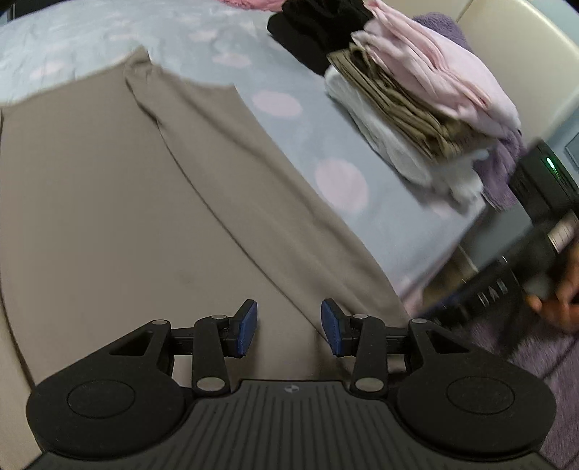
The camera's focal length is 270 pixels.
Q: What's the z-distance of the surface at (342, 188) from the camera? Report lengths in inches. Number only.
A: 11.3
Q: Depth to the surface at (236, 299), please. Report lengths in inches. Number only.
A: 7.5
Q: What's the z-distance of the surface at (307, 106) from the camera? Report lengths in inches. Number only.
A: 14.0
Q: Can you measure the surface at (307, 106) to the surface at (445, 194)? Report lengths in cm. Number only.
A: 24.8
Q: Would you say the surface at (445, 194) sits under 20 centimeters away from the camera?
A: no
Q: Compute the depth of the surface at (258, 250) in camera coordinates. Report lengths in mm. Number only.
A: 214
